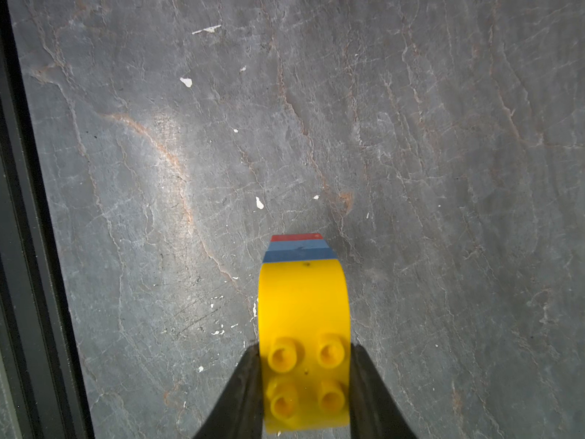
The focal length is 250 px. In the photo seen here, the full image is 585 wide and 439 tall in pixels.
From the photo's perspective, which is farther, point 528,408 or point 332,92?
point 528,408

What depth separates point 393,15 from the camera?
214 millimetres

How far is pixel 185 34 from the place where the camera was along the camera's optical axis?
0.216 meters

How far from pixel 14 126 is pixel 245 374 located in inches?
11.40

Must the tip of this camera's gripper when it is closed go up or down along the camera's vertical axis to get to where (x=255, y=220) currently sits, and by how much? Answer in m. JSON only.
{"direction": "up", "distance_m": 0.050}

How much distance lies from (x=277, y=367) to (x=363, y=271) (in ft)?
0.574

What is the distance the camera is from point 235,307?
0.245 metres

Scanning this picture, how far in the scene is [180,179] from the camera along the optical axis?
9.06 inches

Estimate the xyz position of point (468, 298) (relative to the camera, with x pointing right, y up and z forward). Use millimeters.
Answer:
(183, -76, 245)

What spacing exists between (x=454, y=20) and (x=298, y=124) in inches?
6.57

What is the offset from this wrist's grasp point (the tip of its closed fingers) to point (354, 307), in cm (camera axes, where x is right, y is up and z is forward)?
(5.7, -3.2, 15.0)

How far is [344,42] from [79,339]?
35.8 centimetres

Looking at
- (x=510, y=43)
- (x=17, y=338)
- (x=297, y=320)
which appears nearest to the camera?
(x=297, y=320)

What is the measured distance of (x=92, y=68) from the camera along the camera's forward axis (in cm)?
21.9

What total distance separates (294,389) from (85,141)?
0.260m

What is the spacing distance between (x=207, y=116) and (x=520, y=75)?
0.294 meters

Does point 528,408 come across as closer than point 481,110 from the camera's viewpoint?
No

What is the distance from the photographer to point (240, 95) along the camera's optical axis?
222 millimetres

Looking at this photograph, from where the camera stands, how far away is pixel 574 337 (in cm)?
25.1

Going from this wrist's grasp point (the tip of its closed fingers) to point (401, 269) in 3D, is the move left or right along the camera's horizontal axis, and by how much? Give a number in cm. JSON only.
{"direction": "right", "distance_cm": 10.4}

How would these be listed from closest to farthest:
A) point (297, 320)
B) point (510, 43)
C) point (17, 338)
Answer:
point (297, 320), point (510, 43), point (17, 338)

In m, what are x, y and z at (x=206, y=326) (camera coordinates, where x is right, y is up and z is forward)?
(-0.084, -0.098, 0.247)

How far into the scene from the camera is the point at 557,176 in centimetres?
23.1

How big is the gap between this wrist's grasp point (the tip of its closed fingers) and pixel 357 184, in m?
0.169

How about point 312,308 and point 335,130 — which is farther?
point 335,130

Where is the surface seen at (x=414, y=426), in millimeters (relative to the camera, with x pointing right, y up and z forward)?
(134, -210, 261)

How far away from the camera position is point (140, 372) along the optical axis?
0.252 metres
